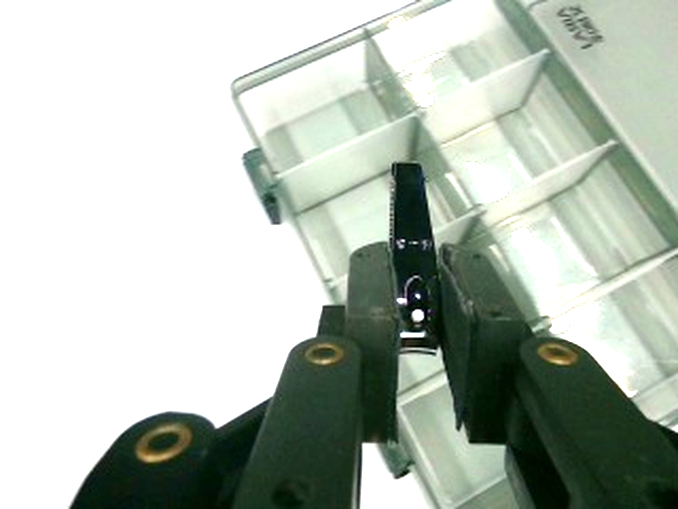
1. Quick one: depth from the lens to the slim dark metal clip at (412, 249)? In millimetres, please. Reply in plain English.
It's 96 millimeters away.
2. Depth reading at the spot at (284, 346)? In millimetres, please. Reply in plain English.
I'd estimate 208 millimeters.
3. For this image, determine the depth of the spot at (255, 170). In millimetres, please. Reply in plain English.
193 millimeters.
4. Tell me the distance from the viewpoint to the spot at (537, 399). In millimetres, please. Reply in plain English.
Its depth is about 61 millimeters.
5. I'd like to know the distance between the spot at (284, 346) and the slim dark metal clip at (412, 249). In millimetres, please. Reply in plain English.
The distance is about 126 millimeters.
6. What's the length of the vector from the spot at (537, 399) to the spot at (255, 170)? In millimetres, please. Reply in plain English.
Best guess: 155 millimeters.
